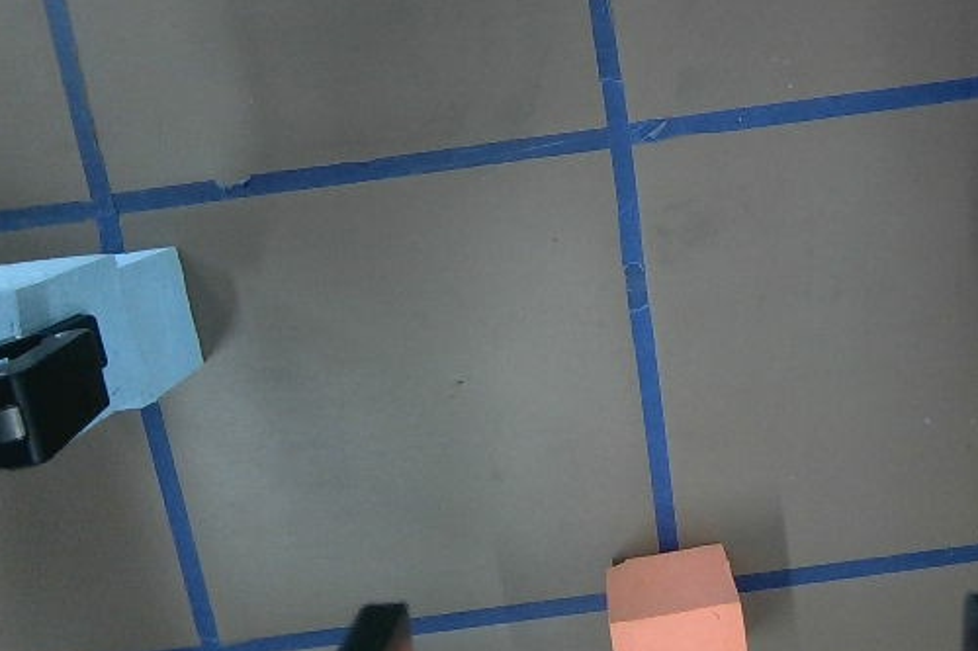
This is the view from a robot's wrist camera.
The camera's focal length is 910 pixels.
The block at pixel 677,622: still ahead of the fingertips after they advance 0.5 m in the direction they face?
=> No.
